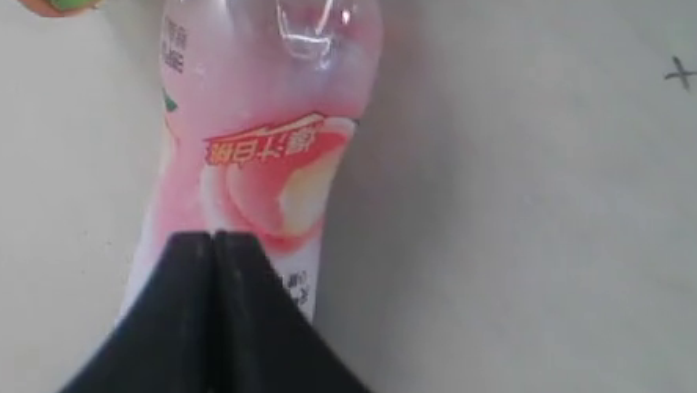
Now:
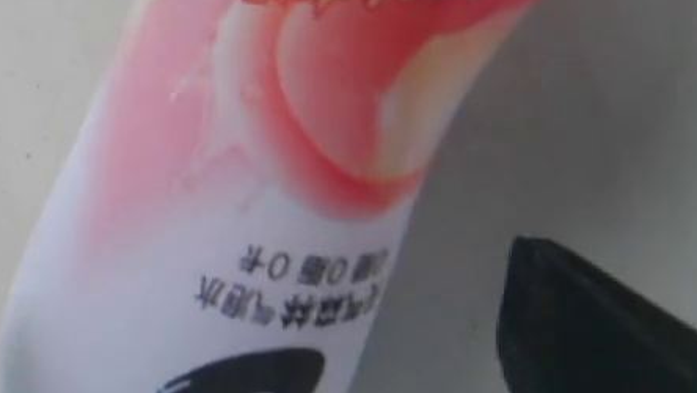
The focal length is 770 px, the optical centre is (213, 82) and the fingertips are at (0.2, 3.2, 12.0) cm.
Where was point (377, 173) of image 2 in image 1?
[286, 233]
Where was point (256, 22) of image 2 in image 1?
[215, 173]
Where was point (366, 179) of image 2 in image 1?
[281, 236]
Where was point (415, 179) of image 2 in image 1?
[311, 234]
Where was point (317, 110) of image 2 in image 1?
[250, 207]
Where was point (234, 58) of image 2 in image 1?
[209, 189]
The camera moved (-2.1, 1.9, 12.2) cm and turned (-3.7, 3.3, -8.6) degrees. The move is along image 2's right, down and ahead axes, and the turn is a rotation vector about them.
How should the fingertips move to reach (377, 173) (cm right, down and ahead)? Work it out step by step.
Match in image 1: (286, 233)
Lens distortion: small
With the camera's turn undone = (286, 233) rotated by (3.7, -3.3, 8.6) degrees = (222, 187)
Parallax in x = 222 - 377 = -155 px
Pixels from centre = 222 - 213 = 9 px
Depth = (focal length * move right - pixels from centre * move ahead) / parallax = (770 * (-2.1) - 9 * 12.2) / (-155) = (-1617 - 109.8) / (-155) = -1726.8 / (-155) = 11.1 cm
Right of the camera = (x - centre x) * depth / focal length = (377 - 213) * 11.1 / 770 = 2.4 cm
Down from the camera = (y - centre y) * depth / focal length = (173 - 82) * 11.1 / 770 = 1.3 cm
Offset = (right, down, depth) - fingertips = (2.4, 1.3, 11.1) - (0.2, 3.2, 12.0) = (2.2, -1.9, -0.9) cm
Between the fingers? no
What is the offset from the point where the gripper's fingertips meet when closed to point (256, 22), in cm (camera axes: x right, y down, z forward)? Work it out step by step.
Match in image 1: (215, 173)
Lens distortion: small
With the camera's turn undone = (215, 173) rotated by (3.7, -3.3, 8.6) degrees = (161, 119)
Parallax in y = 119 - 22 = 97 px
Pixels from centre = 119 - 82 = 37 px
Depth = (focal length * move down - pixels from centre * move ahead) / parallax = (770 * 1.9 - 37 * 12.2) / 97 = (1463 - 451.4) / 97 = 1011.6 / 97 = 10.4 cm
Right of the camera = (x - centre x) * depth / focal length = (256 - 213) * 10.4 / 770 = 0.6 cm
Down from the camera = (y - centre y) * depth / focal length = (22 - 82) * 10.4 / 770 = -0.8 cm
Offset = (right, down, depth) - fingertips = (0.6, -0.8, 10.4) - (0.2, 3.2, 12.0) = (0.4, -4.0, -1.6) cm
Between the fingers? no
